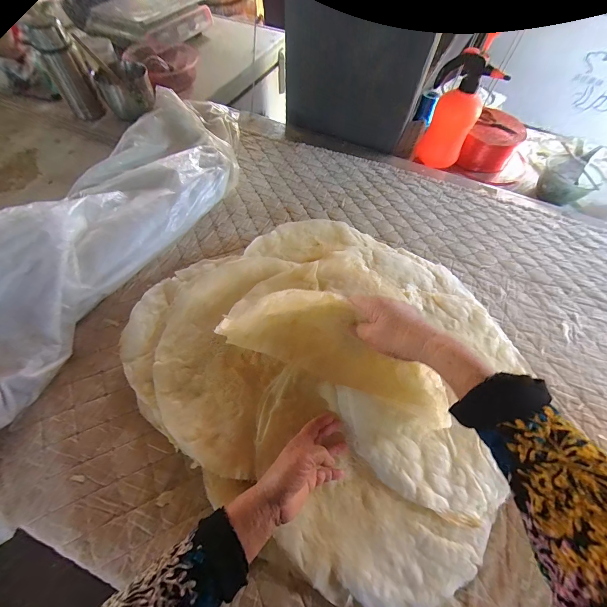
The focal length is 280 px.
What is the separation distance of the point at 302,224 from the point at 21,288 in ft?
1.665

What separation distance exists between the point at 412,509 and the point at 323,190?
27.63 inches

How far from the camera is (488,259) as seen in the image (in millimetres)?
675

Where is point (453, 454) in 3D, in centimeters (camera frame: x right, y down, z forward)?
(23.9, 24.0, 45.3)

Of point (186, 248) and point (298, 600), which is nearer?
point (298, 600)

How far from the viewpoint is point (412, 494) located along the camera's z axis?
416mm

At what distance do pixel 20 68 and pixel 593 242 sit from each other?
180.3 cm

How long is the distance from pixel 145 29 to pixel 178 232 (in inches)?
33.87

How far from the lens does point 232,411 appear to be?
441 mm

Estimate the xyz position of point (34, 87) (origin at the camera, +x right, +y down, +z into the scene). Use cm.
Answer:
(-91.8, -73.8, 97.1)

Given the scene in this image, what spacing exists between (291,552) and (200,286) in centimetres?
42.6

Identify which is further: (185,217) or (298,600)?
(185,217)

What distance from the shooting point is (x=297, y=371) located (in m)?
0.472

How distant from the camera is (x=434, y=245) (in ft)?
2.258

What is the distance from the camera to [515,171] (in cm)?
93.0

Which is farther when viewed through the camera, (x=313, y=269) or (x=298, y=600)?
(x=313, y=269)

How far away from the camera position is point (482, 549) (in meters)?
0.408

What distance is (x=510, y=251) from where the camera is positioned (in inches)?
26.85

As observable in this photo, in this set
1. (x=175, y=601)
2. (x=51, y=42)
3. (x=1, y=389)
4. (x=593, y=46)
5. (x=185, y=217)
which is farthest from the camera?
(x=593, y=46)

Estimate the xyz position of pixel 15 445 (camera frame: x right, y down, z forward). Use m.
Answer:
(-0.418, 0.207, 0.413)

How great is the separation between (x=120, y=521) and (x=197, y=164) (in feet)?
2.230

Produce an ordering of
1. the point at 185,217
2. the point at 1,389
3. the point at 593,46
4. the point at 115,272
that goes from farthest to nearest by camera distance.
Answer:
the point at 593,46 > the point at 185,217 > the point at 115,272 > the point at 1,389

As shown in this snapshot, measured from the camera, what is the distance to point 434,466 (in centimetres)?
44.4
